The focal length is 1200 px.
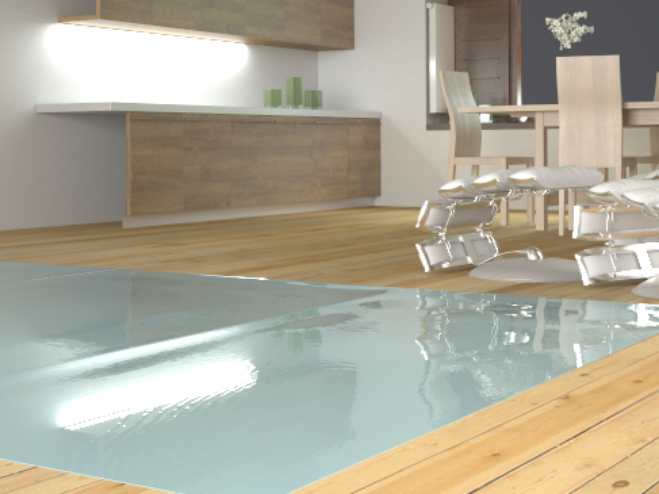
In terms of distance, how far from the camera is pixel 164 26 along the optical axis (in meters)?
8.21

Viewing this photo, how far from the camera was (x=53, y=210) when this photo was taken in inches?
313

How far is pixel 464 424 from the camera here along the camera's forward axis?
2284 millimetres

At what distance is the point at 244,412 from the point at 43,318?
4.91 feet

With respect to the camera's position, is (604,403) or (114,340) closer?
(604,403)

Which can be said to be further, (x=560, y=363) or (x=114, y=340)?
(x=114, y=340)

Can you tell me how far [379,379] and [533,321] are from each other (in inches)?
38.6

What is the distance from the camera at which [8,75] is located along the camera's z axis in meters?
7.58

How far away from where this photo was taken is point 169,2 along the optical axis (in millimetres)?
8238

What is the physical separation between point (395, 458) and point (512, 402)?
19.4 inches

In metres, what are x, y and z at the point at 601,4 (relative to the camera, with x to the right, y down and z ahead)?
(2.18, -1.94, 9.45)

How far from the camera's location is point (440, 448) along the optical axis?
2.11 m

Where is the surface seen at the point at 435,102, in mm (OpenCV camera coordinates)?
(877, -1203, 9889)

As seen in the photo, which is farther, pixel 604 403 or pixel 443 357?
pixel 443 357

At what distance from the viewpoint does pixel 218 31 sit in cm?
870

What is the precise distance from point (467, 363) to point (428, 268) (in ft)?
6.35

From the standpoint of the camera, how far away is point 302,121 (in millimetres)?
9197

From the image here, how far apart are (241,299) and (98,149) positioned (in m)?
4.43

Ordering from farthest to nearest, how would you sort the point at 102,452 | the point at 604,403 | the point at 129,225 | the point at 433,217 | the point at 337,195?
the point at 337,195 → the point at 129,225 → the point at 433,217 → the point at 604,403 → the point at 102,452

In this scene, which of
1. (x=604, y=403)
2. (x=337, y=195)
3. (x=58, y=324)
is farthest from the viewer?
(x=337, y=195)

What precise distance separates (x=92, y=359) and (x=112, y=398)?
0.49 m

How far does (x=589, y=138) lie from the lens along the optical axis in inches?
266

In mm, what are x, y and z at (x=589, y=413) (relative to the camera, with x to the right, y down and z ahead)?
(507, 323, 2361)
